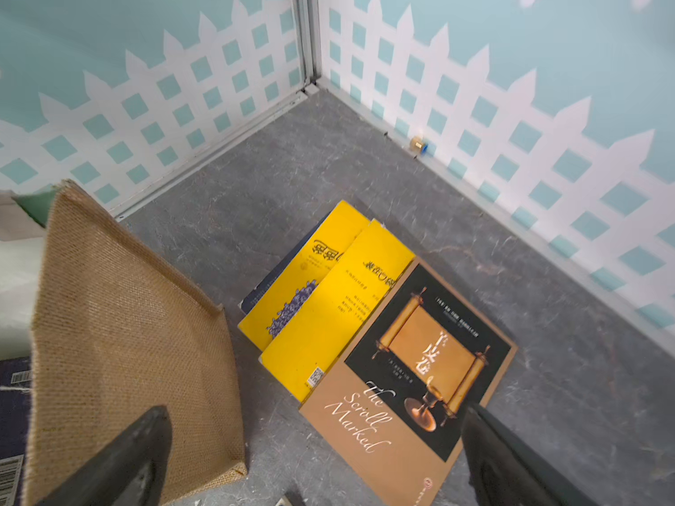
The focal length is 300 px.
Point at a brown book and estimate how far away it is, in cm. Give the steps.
Pixel: (401, 384)
Edges: (356, 472), (480, 313)
Span in the image = √((480 - 356)² + (472 - 313)²) = 202 px
Physical span ≈ 20.8 cm
Depth = focal length · physical span / span in the image = 300 · 20.8 / 202 = 30.9 cm
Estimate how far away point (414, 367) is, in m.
0.322
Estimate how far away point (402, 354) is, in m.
0.325
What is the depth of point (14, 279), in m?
0.227
